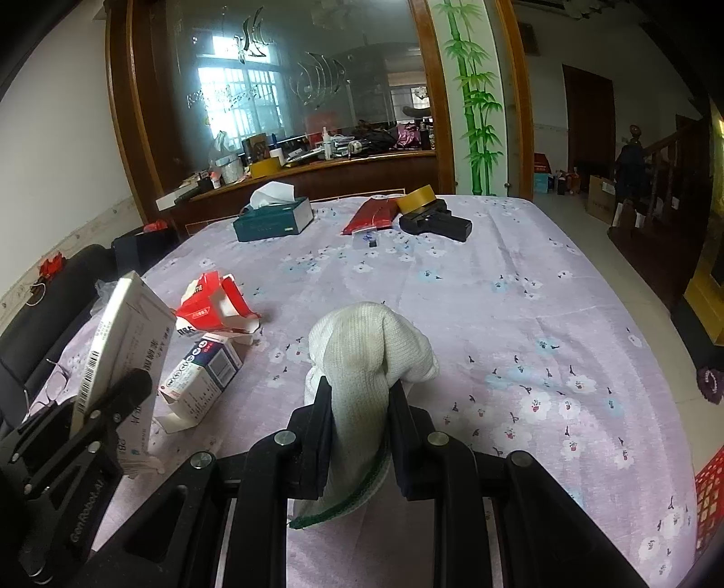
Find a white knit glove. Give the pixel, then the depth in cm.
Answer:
[366, 357], 10.2 cm
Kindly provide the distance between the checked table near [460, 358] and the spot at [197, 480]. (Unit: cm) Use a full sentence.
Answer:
I don't see the checked table anywhere in the frame.
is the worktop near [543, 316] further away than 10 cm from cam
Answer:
Yep.
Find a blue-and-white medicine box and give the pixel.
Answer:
[203, 375]
